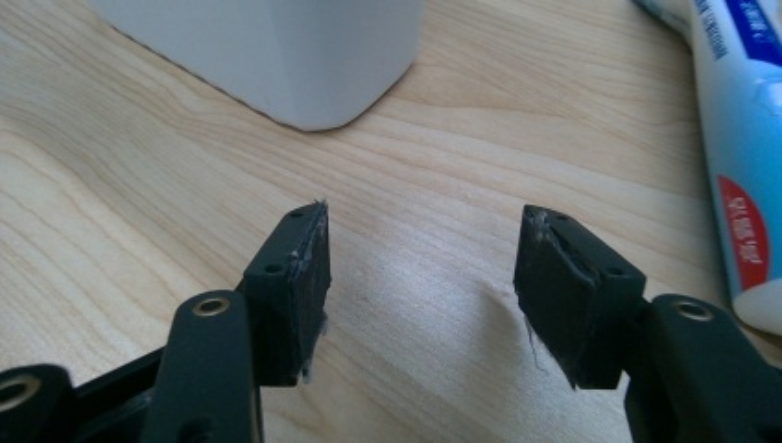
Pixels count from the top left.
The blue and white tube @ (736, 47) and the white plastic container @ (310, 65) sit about 0.130 m from each other.
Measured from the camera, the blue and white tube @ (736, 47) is 0.122 m away.
